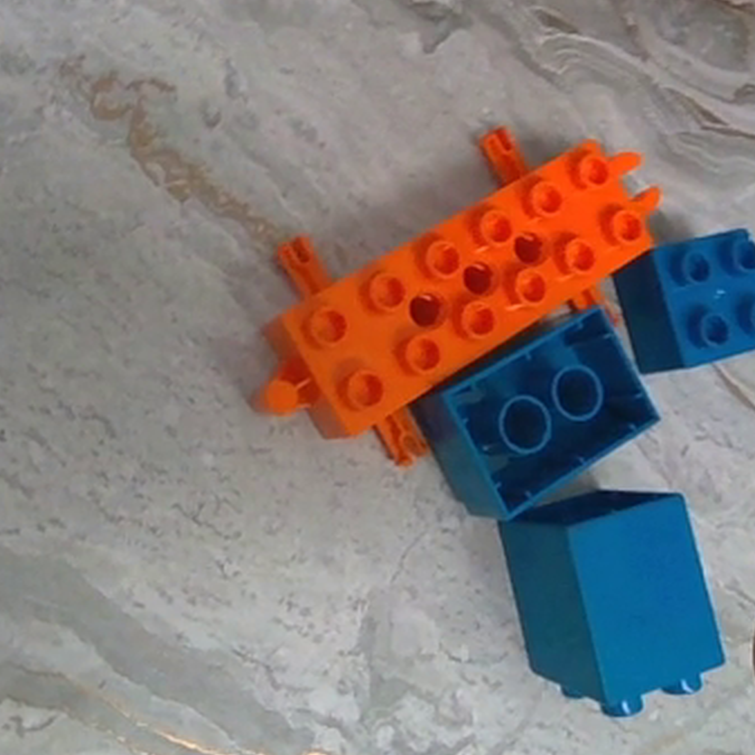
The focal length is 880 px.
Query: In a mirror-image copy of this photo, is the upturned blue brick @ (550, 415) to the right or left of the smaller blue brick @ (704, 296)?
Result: right
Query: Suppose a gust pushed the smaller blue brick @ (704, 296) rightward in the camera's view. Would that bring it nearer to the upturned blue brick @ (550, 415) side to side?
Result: no
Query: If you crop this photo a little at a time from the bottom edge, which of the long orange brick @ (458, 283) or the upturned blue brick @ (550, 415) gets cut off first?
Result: the upturned blue brick
